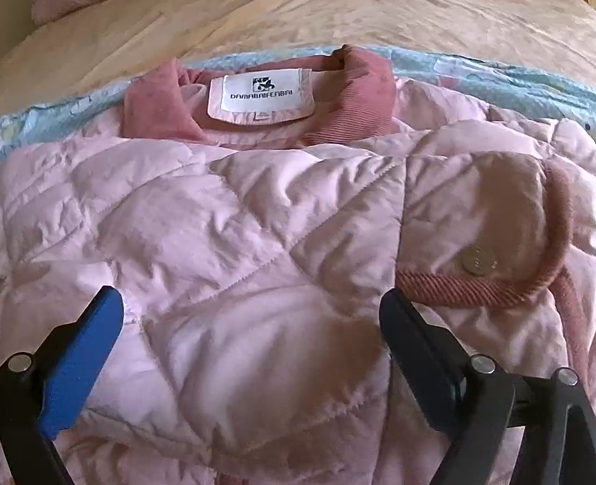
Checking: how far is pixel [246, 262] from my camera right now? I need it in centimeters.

Approximately 13.7 cm.

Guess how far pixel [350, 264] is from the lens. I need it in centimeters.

It's 13.4 cm away.

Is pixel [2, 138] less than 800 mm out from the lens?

Yes.

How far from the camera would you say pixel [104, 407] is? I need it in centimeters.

Pixel [104, 407] sits about 10.2 cm away.

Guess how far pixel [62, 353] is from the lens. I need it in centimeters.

Approximately 7.1 cm.

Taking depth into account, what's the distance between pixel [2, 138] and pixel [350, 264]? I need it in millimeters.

roughly 563 mm

